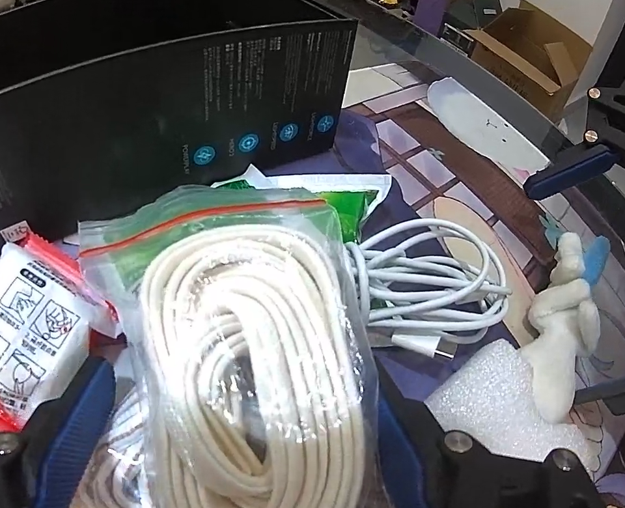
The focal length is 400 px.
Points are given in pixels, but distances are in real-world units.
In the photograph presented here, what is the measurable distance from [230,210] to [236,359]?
0.142 feet

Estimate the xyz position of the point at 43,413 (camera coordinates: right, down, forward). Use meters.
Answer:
(-0.059, 0.037, 0.070)

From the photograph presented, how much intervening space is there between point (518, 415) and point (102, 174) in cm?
17.6

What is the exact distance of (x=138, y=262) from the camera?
9.7cm

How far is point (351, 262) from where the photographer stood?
0.125 m

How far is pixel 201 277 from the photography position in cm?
9.6

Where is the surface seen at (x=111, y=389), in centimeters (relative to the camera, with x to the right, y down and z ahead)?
(-5.2, 3.6, 9.2)

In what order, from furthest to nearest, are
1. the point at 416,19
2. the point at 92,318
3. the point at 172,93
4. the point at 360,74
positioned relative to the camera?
the point at 416,19 > the point at 360,74 > the point at 172,93 > the point at 92,318

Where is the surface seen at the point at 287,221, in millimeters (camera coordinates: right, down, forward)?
(-7, -9, 111)

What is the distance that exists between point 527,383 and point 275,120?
147 mm

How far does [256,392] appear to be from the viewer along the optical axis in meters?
0.084

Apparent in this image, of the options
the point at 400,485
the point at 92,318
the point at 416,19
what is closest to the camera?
the point at 400,485

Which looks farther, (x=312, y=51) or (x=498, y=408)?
(x=312, y=51)

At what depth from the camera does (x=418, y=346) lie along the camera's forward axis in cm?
13.1

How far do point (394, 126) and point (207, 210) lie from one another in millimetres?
168

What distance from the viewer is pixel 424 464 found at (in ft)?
0.235

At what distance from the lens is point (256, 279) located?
0.099 metres

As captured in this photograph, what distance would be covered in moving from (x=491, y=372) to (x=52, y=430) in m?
0.128

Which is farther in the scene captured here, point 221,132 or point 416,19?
point 416,19

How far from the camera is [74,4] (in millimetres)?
158

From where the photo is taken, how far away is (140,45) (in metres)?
0.200

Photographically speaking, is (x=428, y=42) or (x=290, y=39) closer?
(x=290, y=39)

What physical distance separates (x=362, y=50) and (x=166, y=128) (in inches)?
9.12
